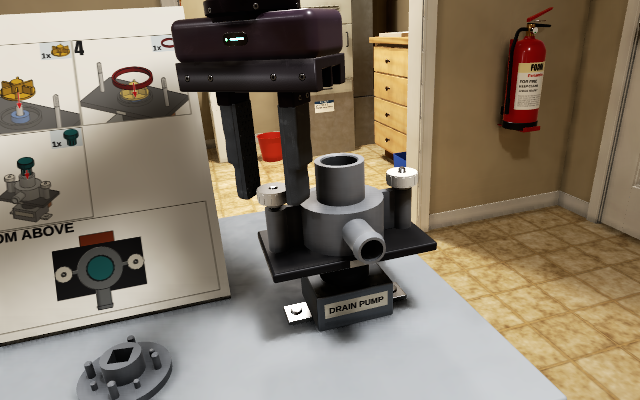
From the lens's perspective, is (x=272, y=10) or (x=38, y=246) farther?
(x=38, y=246)

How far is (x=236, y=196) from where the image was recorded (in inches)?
110.02

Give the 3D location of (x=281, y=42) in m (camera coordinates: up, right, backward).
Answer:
(0.095, -0.023, -0.260)

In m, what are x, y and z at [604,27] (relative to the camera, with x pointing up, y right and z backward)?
(0.784, 1.293, -1.946)

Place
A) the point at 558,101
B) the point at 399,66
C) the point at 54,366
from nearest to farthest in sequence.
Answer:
the point at 54,366
the point at 558,101
the point at 399,66

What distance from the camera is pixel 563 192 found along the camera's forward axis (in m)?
2.320

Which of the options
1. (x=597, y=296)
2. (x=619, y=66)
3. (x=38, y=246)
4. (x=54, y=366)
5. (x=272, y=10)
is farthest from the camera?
(x=619, y=66)

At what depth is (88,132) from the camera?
0.405m

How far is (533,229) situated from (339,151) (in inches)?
71.10

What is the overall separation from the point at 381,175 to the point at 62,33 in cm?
268.2

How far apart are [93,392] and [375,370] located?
0.203 meters

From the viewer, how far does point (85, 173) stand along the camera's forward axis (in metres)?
0.398

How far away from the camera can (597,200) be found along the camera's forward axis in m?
2.113

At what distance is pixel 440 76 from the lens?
6.271 feet

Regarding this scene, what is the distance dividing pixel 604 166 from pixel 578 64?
51.4cm

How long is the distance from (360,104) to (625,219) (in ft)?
7.091

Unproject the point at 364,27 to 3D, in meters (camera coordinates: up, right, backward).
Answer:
(1.399, 0.361, -3.471)

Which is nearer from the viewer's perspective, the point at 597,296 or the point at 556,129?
the point at 597,296

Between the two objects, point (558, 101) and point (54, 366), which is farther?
point (558, 101)

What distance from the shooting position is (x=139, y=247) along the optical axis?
39.8cm

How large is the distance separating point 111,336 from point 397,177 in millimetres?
280

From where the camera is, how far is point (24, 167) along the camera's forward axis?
38.8cm

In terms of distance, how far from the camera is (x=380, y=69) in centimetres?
305.1
